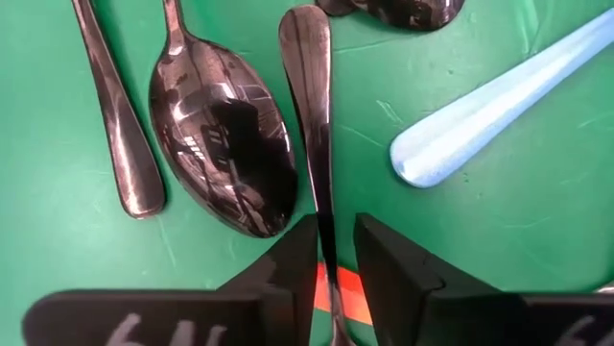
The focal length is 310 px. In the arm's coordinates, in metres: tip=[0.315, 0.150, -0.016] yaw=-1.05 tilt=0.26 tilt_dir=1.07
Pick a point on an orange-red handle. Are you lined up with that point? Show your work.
Orange-red handle: at (355, 297)
Where the gripper would land: (340, 227)
Gap right in the image ~ 0.005 m
Gap up in the image ~ -0.019 m
Image right, in the arm's axes = (cos(yaw), sin(yaw)) = (cos(-1.05), sin(-1.05)) = (0.498, -0.867)
Image up, in the arm's axes = (-sin(yaw), cos(yaw)) = (0.867, 0.498)
Move = gap right * image right + gap up * image up = 0.005 * (0.498, -0.867) + (-0.019) * (0.867, 0.498) = (-0.014, -0.014) m
New position = tip + move = (0.315, 0.150) + (-0.014, -0.014) = (0.301, 0.136) m
Length of the move = sqrt((-0.014)**2 + (-0.014)**2) = 0.01980 m
Lined up (within 0.02 m)? 0.01980 < 0.02, so yes
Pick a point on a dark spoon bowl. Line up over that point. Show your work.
Dark spoon bowl: at (223, 144)
Where the gripper would land: (340, 227)
Gap right in the image ~ -0.029 m
Gap up in the image ~ 0.030 m
Image right, in the arm's axes = (cos(yaw), sin(yaw)) = (cos(-1.05), sin(-1.05)) = (0.498, -0.867)
Image up, in the arm's axes = (-sin(yaw), cos(yaw)) = (0.867, 0.498)
Move = gap right * image right + gap up * image up = -0.029 * (0.498, -0.867) + 0.030 * (0.867, 0.498) = (0.012, 0.040) m
New position = tip + move = (0.315, 0.150) + (0.012, 0.040) = (0.327, 0.190) m
Length of the move = sqrt(0.012**2 + 0.040**2) = 0.042 m
Lined up already (within 0.02 m)? 0.042 >= 0.02, so no
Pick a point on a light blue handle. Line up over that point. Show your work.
Light blue handle: at (489, 106)
Where the gripper would land: (340, 227)
Gap right in the image ~ 0.041 m
Gap up in the image ~ 0.041 m
Image right, in the arm's axes = (cos(yaw), sin(yaw)) = (cos(-1.05), sin(-1.05)) = (0.498, -0.867)
Image up, in the arm's axes = (-sin(yaw), cos(yaw)) = (0.867, 0.498)
Move = gap right * image right + gap up * image up = 0.041 * (0.498, -0.867) + 0.041 * (0.867, 0.498) = (0.056, -0.015) m
New position = tip + move = (0.315, 0.150) + (0.056, -0.015) = (0.371, 0.135) m
Length of the move = sqrt(0.056**2 + (-0.015)**2) = 0.058 m
Lined up already (within 0.02 m)? 0.058 >= 0.02, so no
